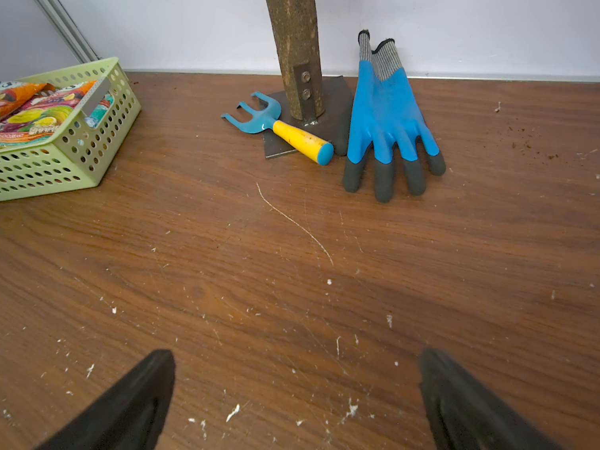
[request] If your gaze crosses the photo side to side and lands on the blue glove at pixel [386, 118] later than the blue hand rake at pixel [279, 126], which edge is it heading toward, right or left?
A. right
B. left
[reply] A. right
[request] If the blue hand rake at pixel [279, 126] were moved to the other side of the blue glove at pixel [386, 118], which way would it travel in the picture, left or right?
A. left
B. right
[reply] B. right
